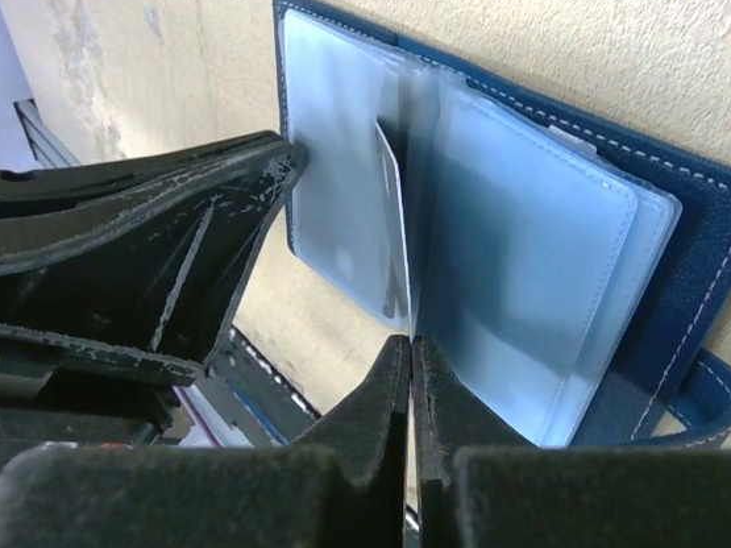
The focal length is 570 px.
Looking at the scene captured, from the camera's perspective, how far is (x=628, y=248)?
114 millimetres

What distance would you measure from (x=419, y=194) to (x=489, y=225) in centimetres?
2.7

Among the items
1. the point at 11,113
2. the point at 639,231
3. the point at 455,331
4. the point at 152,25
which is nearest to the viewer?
the point at 639,231

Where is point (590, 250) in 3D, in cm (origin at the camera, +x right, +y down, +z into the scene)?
(4.9, -0.5, 12.1)

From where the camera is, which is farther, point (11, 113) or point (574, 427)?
point (11, 113)

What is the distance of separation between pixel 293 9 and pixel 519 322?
117 millimetres

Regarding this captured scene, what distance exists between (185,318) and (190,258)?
2.3 centimetres

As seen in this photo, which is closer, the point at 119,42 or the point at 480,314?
the point at 480,314

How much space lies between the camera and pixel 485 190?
14.2 centimetres

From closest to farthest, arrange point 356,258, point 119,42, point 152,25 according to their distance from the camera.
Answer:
point 356,258
point 152,25
point 119,42

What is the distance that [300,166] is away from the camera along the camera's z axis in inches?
7.82

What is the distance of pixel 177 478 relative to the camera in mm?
34

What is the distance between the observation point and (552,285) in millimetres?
134

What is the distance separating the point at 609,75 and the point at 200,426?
1.664 ft

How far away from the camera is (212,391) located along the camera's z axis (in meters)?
0.467

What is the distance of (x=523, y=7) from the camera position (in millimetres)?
124

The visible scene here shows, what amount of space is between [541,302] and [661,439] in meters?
0.042

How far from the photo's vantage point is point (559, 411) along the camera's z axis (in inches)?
5.85

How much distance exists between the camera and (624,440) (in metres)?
0.139

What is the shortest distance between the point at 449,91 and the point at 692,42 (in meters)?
0.057

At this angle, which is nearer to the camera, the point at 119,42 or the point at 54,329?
the point at 54,329

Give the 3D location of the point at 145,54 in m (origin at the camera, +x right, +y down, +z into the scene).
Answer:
(-0.113, -0.113, 0.308)

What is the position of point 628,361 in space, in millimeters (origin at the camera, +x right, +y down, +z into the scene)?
(63, 21, 131)
